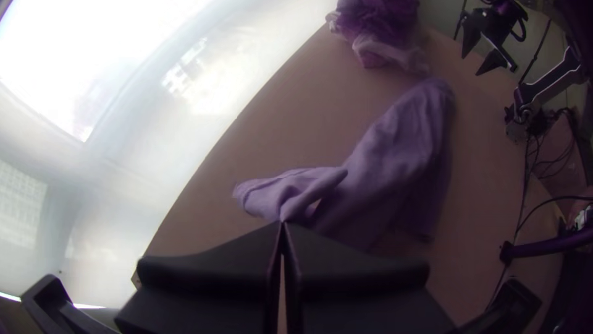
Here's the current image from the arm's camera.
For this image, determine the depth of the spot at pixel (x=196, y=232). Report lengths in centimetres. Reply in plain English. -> Estimated at 44.0 cm.
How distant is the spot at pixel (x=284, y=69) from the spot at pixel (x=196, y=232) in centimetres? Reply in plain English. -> Estimated: 47.5 cm.
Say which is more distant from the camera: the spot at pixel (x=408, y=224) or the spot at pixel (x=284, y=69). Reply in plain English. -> The spot at pixel (x=284, y=69), I'd say.
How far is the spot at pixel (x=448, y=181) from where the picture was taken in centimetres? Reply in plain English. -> About 33.9 cm from the camera.
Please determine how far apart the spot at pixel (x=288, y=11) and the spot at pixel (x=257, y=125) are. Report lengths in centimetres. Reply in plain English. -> I'd say 47.7 cm.
